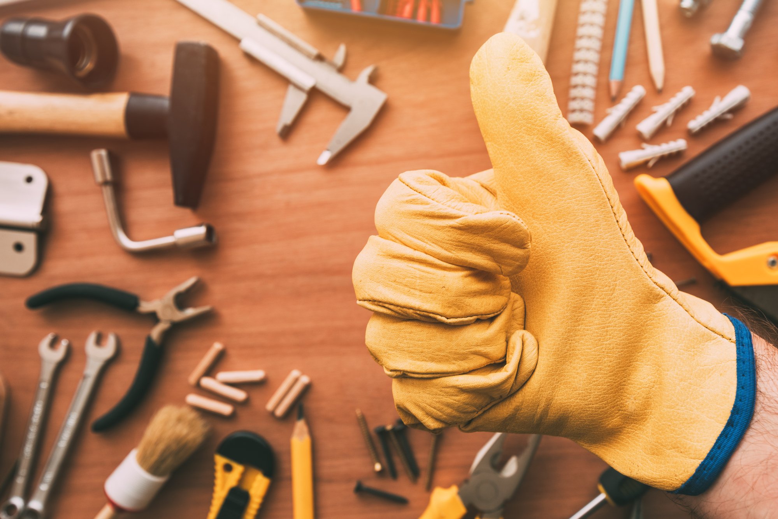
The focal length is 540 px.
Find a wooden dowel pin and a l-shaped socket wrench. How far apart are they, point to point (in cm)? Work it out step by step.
Wooden dowel pin: at (241, 376), depth ≈ 35.4 cm
L-shaped socket wrench: at (117, 228), depth ≈ 36.1 cm
Offset in the image plane ≈ 12.9 cm
Depth offset = 36.1 - 35.4 = 0.7 cm
Distance = √(offset in the image plane² + depth offset²) = √(12.9² + 0.7²) = 12.9 cm
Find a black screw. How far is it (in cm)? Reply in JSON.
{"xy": [406, 446], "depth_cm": 34.2}
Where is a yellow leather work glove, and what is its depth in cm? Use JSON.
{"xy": [546, 301], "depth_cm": 24.1}
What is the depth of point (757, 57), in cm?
31.8
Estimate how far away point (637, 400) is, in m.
0.237
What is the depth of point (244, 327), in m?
0.360
